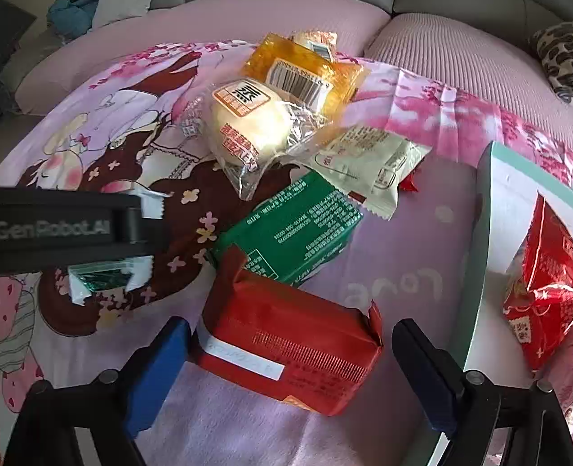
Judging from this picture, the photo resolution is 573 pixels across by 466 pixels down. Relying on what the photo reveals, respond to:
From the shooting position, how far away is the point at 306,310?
0.092 m

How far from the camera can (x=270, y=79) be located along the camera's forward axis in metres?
0.189

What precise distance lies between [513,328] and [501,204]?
9.4 cm

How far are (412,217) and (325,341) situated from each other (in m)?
0.104

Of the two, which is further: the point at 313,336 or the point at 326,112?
the point at 326,112

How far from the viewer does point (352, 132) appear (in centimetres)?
17.2

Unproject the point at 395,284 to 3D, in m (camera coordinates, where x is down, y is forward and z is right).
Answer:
(0.026, 0.135, 0.057)

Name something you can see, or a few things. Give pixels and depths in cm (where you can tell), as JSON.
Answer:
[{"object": "orange packet", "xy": [307, 68], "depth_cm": 17.4}, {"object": "red snack bag", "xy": [549, 279]}, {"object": "red pack", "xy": [289, 338], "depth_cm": 8.9}, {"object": "teal-rimmed tray", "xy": [482, 248], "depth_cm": 11.7}, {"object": "dark green pack", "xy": [289, 230], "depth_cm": 13.2}, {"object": "clear-wrapped bun", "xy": [249, 122]}]

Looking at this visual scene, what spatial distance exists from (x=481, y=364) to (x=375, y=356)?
0.075 meters

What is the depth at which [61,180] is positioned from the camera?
0.640ft

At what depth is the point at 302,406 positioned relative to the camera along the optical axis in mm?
92

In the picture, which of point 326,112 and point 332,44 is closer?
point 326,112

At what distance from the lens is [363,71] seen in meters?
0.187

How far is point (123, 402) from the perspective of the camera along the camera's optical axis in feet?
0.184

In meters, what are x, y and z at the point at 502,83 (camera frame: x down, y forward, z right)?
(-0.226, 0.272, 0.319)

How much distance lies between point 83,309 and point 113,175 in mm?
112

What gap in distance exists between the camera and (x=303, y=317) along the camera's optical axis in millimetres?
89

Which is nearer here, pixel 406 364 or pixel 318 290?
pixel 406 364
